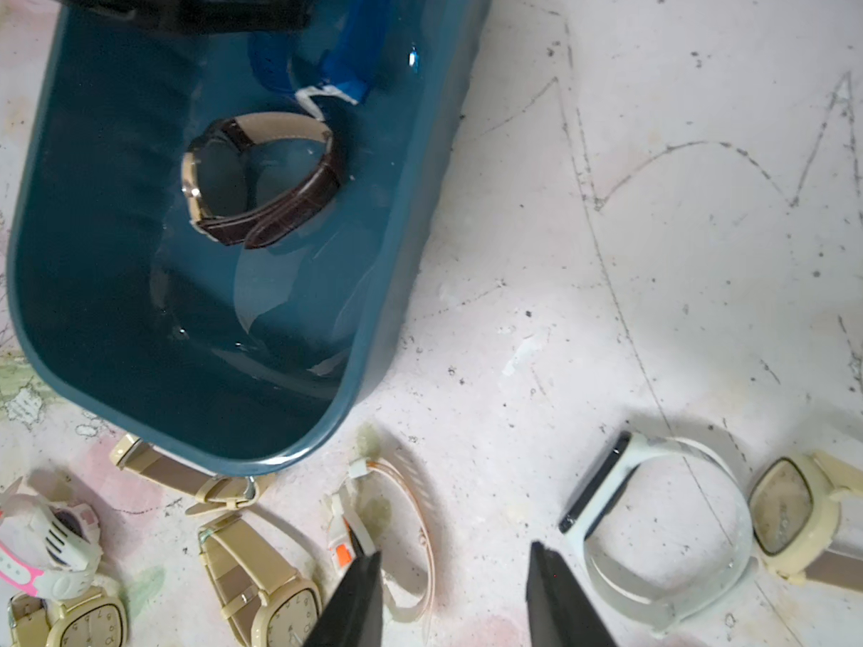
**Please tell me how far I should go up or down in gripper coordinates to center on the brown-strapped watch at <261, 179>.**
3.5 centimeters up

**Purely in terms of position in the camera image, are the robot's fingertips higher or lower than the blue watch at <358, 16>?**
lower

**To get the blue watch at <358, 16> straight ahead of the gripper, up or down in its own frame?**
up

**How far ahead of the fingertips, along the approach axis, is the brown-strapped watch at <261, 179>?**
17.5 centimeters

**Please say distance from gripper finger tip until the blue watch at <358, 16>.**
19.6 centimeters

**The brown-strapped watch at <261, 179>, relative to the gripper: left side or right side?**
left

